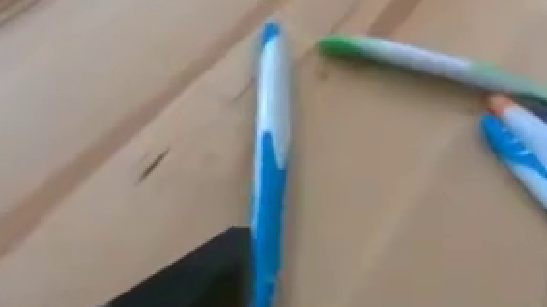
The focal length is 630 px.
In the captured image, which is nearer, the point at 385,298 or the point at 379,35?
the point at 385,298

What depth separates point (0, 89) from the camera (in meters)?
0.23

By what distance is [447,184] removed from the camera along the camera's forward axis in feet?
0.72

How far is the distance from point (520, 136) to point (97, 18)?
16.8 cm

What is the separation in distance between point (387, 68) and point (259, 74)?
5.3cm

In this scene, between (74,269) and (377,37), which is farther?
(377,37)

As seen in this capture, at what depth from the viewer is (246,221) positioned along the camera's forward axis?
0.20m

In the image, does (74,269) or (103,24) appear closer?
(74,269)

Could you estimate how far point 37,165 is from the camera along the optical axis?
20.8 cm

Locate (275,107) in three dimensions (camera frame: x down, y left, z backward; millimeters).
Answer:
(-16, -1, -224)

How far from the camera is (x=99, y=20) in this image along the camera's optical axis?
0.816 ft

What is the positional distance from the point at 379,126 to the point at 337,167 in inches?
1.03

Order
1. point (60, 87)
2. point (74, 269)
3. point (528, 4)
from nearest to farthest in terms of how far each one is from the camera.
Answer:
point (74, 269), point (60, 87), point (528, 4)

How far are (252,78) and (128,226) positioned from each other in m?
0.07

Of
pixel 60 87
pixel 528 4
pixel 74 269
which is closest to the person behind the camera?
pixel 74 269

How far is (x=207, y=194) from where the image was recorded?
208mm

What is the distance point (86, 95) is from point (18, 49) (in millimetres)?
32

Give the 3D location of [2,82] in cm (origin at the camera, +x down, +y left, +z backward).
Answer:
(-2.4, 9.1, -22.6)

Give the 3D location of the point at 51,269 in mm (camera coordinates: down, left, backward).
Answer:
(33, 63, -188)

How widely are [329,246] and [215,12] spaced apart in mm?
112

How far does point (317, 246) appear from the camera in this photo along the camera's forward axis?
200mm

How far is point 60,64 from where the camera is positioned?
234 millimetres

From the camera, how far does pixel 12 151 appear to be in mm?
210
